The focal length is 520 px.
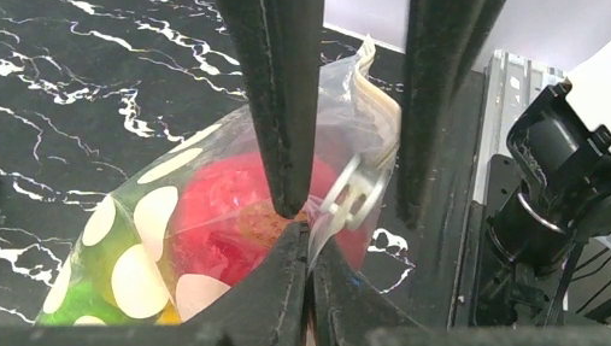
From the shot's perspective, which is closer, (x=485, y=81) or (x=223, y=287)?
(x=223, y=287)

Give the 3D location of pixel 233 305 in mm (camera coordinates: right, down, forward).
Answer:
(-12, 22, 89)

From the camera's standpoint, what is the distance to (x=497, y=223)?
16.83 inches

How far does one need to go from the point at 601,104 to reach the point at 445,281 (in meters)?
0.176

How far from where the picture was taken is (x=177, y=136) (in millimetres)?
459

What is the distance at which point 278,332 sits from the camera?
75mm

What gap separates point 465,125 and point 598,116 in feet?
0.774

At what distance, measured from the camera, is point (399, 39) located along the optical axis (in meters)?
0.641

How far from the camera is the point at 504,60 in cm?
63.6

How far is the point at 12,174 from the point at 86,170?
5.3cm

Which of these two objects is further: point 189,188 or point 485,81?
point 485,81

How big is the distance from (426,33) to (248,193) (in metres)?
0.099

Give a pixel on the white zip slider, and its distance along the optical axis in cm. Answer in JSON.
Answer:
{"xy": [354, 198], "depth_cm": 14.1}

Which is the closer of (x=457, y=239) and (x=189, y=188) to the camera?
(x=189, y=188)

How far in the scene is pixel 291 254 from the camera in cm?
11.8

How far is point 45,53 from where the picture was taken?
50.2cm

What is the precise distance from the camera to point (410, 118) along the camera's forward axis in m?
0.098

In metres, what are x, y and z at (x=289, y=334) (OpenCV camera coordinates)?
(-0.002, 0.024, 0.077)
